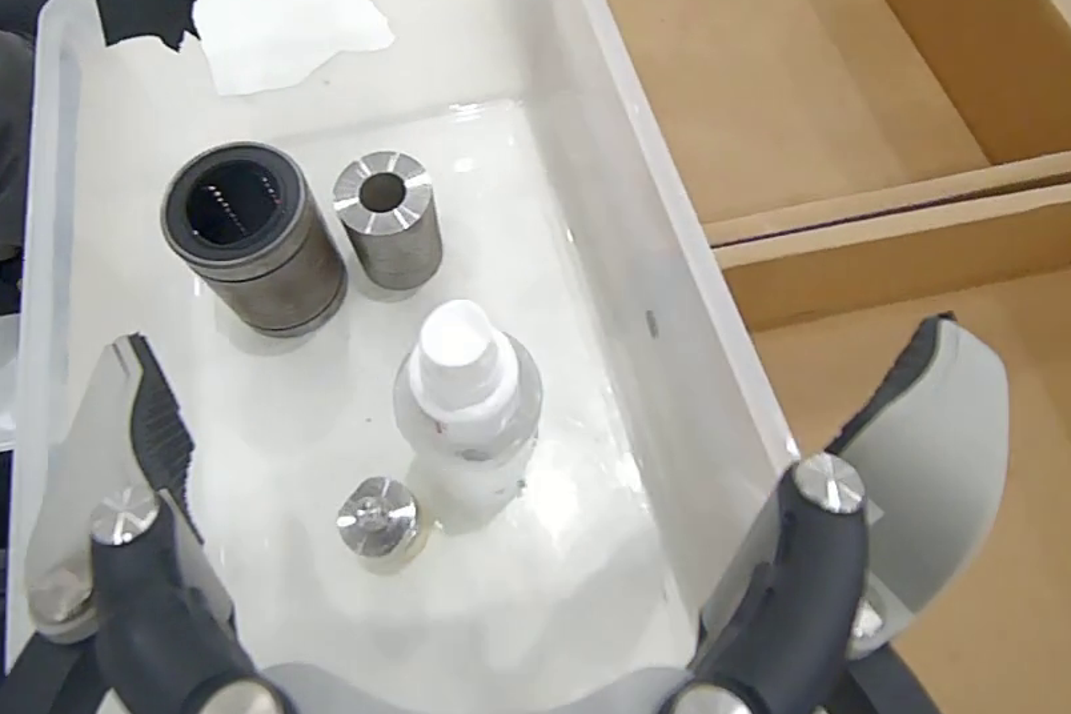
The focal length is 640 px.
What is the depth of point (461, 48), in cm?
29.2
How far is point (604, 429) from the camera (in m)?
0.260
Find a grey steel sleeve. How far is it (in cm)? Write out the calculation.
Position in the image: (392, 216)
Edges: (362, 156), (424, 281)
Apparent size = sqrt((424 - 362)**2 + (281 - 156)**2) = 140 px
True size ~ 5.8 cm
Distance from the camera = focal length * true size / apparent size = 640 * 5.8 / 140 = 26.5 cm
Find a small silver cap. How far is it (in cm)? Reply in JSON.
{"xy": [376, 524], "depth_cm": 20.2}
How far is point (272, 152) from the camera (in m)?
0.231
